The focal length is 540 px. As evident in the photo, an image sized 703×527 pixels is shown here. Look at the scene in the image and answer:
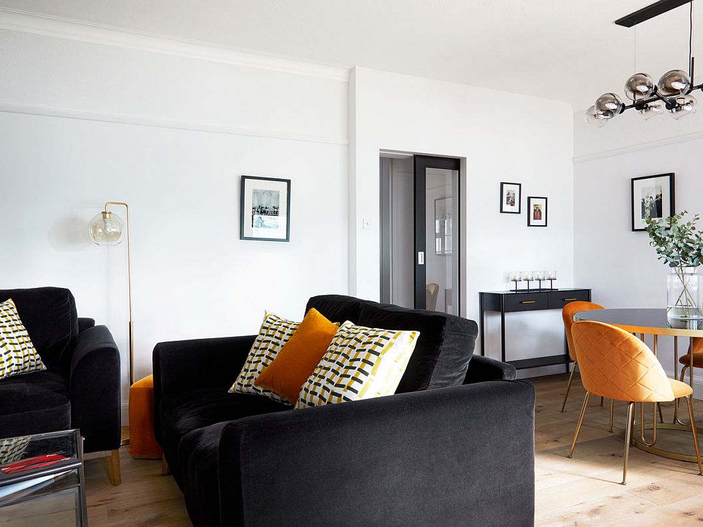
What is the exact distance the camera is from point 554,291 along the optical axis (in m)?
5.06

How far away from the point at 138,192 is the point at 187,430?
227cm

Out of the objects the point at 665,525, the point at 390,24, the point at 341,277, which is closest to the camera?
the point at 665,525

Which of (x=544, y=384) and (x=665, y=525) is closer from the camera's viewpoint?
(x=665, y=525)

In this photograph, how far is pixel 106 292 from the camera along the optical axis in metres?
3.77

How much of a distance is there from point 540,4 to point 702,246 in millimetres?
1747

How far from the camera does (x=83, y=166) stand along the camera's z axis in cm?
369

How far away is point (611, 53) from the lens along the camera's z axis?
4.11 meters

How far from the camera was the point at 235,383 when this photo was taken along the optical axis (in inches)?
101

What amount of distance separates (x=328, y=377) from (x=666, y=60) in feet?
13.3

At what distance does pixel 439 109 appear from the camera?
190 inches

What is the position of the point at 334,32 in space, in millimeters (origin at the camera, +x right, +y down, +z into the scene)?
(-119, -1626, 3756)

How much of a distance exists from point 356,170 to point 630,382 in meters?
2.61

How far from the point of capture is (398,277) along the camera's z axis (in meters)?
5.05

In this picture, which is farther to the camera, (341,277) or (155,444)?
(341,277)

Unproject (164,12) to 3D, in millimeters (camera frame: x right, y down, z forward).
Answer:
(-1206, -1614, 3442)

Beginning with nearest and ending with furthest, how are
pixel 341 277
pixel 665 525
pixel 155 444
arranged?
pixel 665 525
pixel 155 444
pixel 341 277

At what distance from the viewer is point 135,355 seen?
3861 millimetres

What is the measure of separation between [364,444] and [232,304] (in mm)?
2778

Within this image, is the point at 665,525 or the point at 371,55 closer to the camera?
the point at 665,525

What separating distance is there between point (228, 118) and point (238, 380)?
2.30 m

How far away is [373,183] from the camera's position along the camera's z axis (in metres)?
4.53

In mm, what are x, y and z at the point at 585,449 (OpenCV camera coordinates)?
(1400, 1112, 3201)
